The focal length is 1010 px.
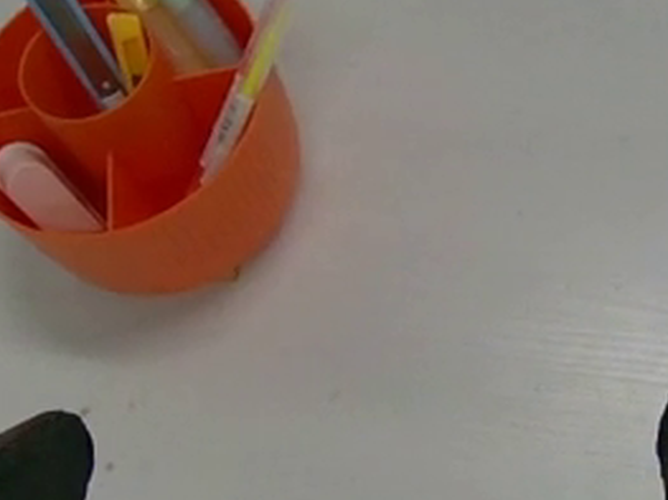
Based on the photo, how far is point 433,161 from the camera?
527 mm

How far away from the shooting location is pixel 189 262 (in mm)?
475

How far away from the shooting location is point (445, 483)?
0.455 metres

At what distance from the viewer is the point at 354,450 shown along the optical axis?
0.471 meters

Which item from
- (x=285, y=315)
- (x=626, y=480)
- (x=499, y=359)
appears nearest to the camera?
(x=626, y=480)

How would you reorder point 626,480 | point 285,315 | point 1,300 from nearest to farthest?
point 626,480, point 285,315, point 1,300

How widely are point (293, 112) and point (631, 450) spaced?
230mm

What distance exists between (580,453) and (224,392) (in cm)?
17.4

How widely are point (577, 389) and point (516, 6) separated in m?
0.222

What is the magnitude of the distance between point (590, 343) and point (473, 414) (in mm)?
65

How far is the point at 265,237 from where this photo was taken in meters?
0.504

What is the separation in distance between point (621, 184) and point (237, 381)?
0.216m

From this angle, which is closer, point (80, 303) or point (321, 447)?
point (321, 447)

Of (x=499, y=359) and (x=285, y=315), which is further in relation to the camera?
(x=285, y=315)

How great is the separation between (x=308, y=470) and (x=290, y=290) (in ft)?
0.307

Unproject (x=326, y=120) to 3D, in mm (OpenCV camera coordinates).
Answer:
(-3, -70, 551)

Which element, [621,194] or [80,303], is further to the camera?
[80,303]

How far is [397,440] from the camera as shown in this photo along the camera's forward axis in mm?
469

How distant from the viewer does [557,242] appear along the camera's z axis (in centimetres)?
49.4

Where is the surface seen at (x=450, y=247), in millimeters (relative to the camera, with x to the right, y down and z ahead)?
(59, -1, 505)

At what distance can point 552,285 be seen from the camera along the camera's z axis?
0.485 meters

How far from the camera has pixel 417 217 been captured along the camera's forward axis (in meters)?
0.515

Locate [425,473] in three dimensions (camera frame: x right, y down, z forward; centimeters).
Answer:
(4.3, 10.4, 45.9)
